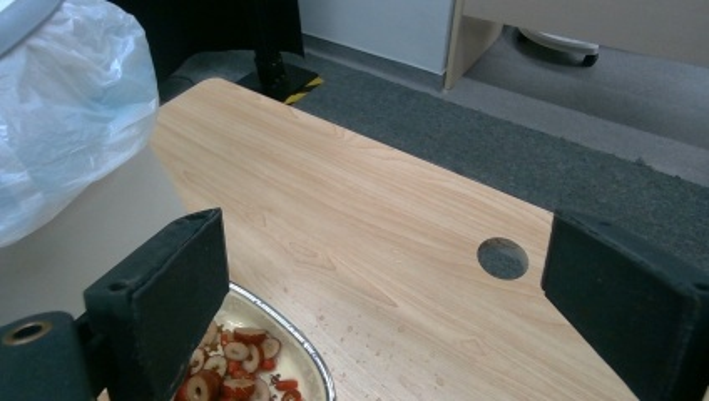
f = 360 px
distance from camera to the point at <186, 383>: 7.5 inches.
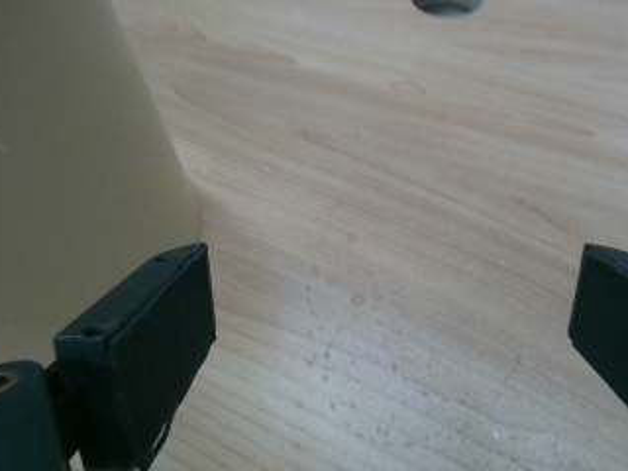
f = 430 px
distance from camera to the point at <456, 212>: 7.6 inches.
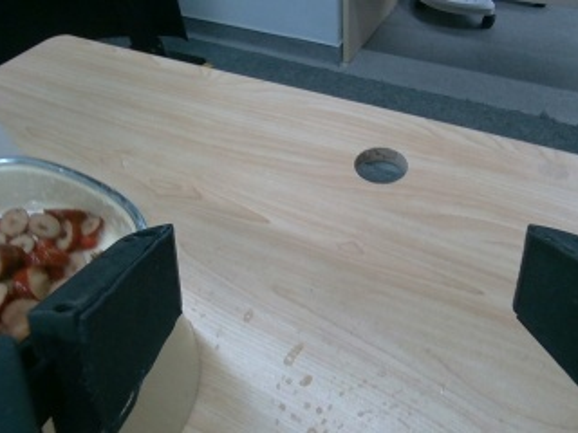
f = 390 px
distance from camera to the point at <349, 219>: 13.0 inches.
